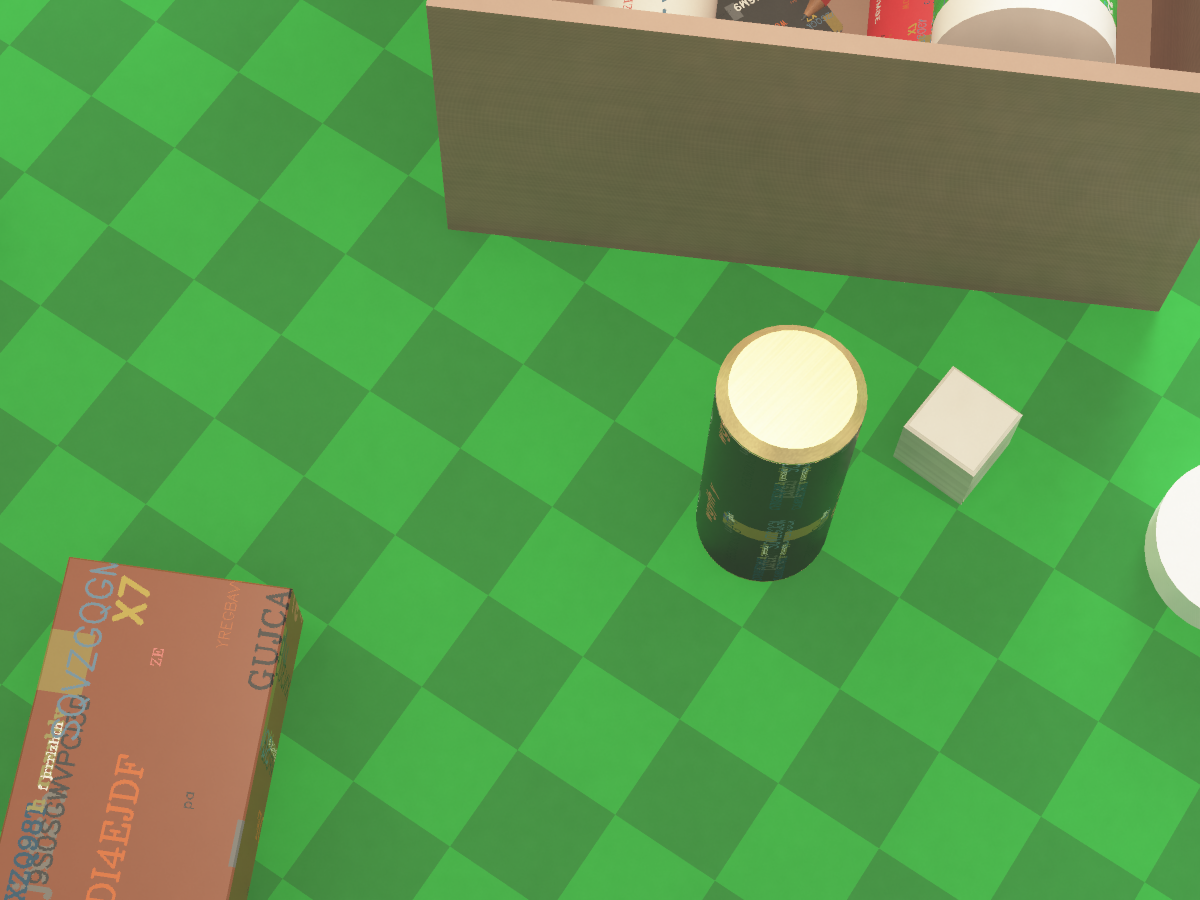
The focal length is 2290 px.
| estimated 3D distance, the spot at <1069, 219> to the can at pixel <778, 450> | 19 centimetres |
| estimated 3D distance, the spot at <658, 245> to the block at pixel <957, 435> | 15 centimetres |
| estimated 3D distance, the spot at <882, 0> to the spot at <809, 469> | 25 centimetres |
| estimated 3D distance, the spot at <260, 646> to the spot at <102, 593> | 6 centimetres |
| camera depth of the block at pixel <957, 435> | 90 centimetres |
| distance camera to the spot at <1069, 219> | 90 centimetres |
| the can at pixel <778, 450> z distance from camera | 79 centimetres |
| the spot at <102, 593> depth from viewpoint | 86 centimetres |
